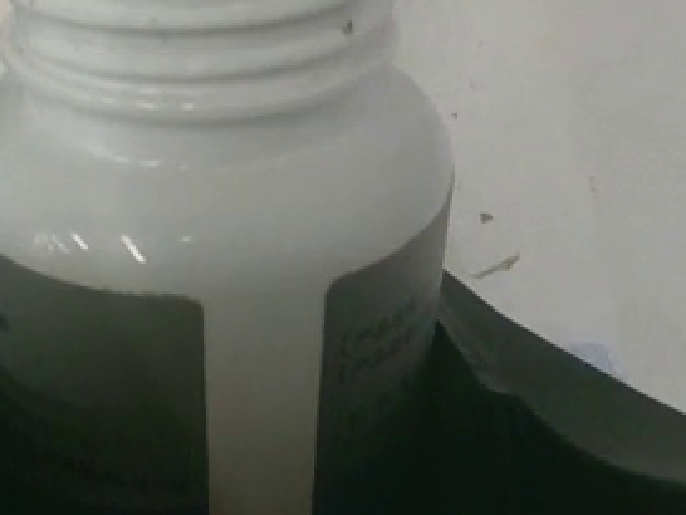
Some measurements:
Depth reading at the surface at (245, 315)?
A. 0.546 m
B. 0.289 m
C. 0.081 m
D. 0.153 m
C.
How far does the camera sit from the surface at (335, 476)?
A. 0.045 m
B. 0.208 m
C. 0.097 m
C.
Measure how far the surface at (478, 370) and the surface at (619, 478) are from each other.
A. 0.040 m
B. 0.057 m
C. 0.028 m
C.
